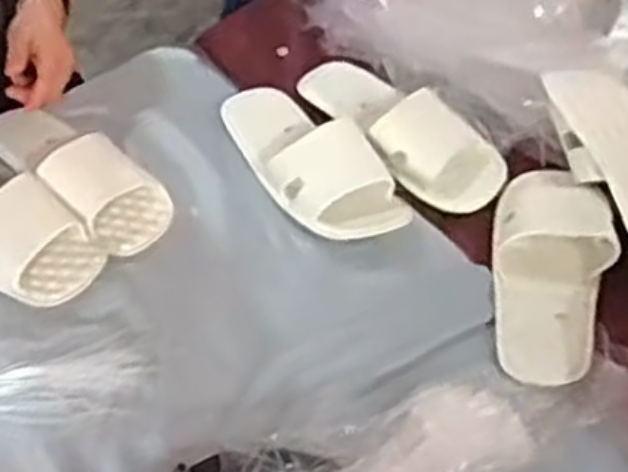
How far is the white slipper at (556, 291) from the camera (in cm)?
99.5
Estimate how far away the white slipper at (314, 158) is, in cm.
107.5
